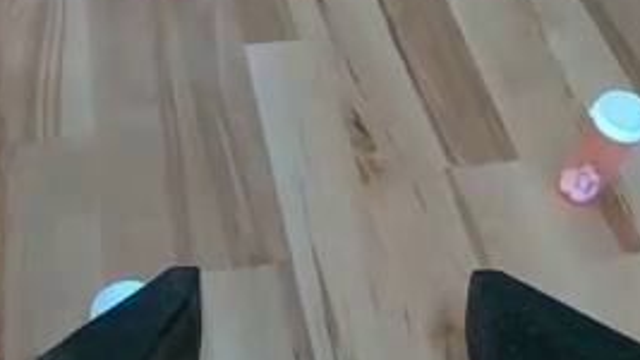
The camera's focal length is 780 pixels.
(1) is point (x=566, y=22) more distant from the lens than point (x=377, y=303)
Yes or no?
Solution: yes
(2) point (x=111, y=339) vs point (x=157, y=73), which is further away
Solution: point (x=157, y=73)
(3) Figure out whether point (x=106, y=82) or point (x=401, y=296) is nearer the camera.
Solution: point (x=401, y=296)
(4) Work out how far point (x=511, y=142) is from the camera's viewpoint. I need it in cm.
Solution: 42.8 centimeters
(5) What's the straight distance from point (x=111, y=339) over to point (x=566, y=22) in cm?
Solution: 46.1 centimeters
